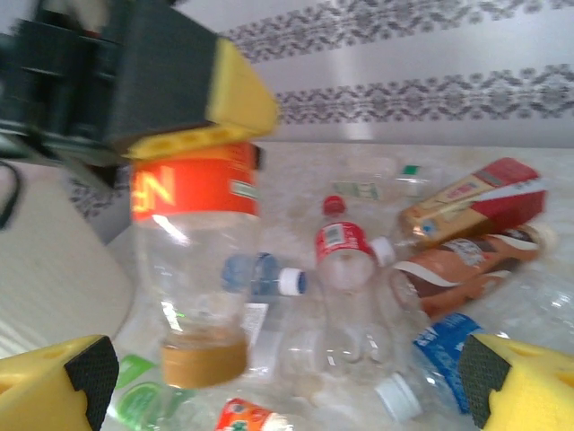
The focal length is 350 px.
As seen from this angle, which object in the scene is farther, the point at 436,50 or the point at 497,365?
the point at 436,50

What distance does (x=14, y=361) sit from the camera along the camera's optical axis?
75 millimetres

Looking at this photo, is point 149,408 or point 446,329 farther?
point 149,408

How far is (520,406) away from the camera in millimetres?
71

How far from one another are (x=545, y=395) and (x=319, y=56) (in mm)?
616

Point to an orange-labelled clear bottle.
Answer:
[192,269]

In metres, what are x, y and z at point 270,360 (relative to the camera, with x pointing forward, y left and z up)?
(0.315, 0.015, -0.126)

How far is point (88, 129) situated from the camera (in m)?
0.131

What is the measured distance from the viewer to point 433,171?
440 mm

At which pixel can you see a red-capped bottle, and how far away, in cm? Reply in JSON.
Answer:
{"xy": [345, 260], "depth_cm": 36.3}

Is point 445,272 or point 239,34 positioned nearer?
point 445,272

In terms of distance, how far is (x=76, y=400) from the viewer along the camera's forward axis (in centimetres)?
7.8

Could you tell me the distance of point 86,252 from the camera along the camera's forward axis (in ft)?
1.464

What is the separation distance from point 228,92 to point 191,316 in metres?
0.094

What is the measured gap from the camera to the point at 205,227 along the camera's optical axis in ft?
0.498

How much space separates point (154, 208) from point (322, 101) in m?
0.560

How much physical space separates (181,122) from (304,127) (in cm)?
61.5

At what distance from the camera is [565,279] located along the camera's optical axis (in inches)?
12.85

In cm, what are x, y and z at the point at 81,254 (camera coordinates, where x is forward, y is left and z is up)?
(43.8, 25.8, -4.4)
